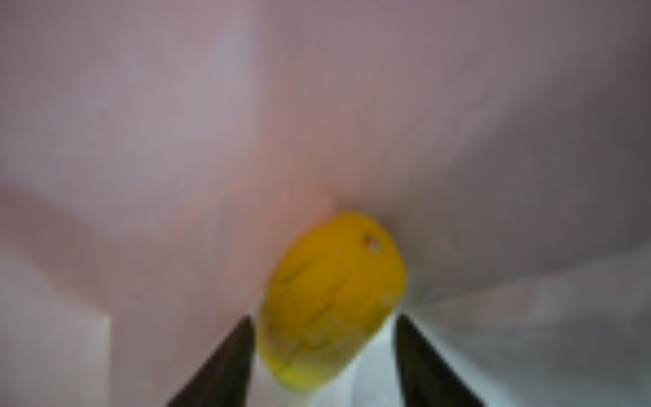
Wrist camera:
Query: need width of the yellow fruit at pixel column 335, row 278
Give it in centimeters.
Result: 4.2 centimetres.
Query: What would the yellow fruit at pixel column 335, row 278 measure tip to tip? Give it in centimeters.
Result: 7.0 centimetres.
